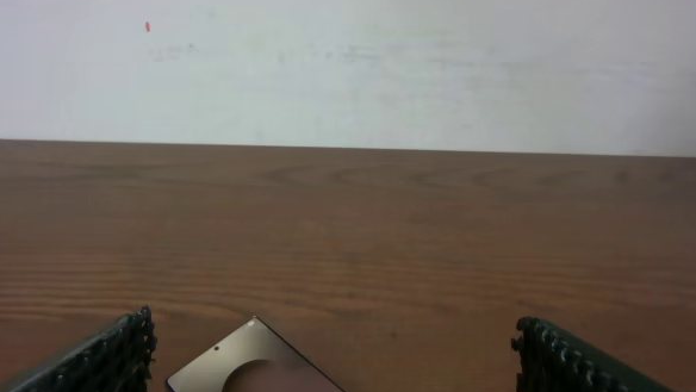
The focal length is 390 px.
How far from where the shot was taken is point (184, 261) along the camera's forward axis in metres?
0.359

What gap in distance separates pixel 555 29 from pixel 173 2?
536mm

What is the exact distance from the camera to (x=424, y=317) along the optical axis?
0.323m

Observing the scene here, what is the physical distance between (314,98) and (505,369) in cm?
43.8

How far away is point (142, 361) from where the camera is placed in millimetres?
88

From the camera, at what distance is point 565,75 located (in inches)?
23.95

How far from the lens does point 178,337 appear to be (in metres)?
0.285

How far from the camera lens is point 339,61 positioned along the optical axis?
1.830ft

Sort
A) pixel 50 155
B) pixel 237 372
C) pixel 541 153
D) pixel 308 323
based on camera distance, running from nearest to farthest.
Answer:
pixel 237 372, pixel 308 323, pixel 50 155, pixel 541 153

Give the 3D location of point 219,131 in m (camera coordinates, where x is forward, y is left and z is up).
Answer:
(0.589, 0.195, 0.098)

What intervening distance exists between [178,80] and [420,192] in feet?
1.221

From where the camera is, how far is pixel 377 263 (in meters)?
0.379

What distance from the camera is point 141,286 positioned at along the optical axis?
326 millimetres

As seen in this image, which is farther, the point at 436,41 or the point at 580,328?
the point at 436,41

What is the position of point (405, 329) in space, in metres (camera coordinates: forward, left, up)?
(0.310, -0.046, -0.107)

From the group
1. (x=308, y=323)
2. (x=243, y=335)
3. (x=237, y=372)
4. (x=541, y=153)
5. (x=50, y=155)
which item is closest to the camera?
(x=237, y=372)

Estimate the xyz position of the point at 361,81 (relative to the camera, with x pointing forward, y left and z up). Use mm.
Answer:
(576, -20, 169)

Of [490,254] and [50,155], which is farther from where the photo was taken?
[50,155]

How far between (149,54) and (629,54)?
2.341ft

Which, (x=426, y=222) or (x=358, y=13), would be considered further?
(x=358, y=13)

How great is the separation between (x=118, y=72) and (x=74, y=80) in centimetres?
6.2

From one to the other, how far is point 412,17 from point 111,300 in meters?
0.494

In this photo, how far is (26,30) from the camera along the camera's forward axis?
0.493 meters
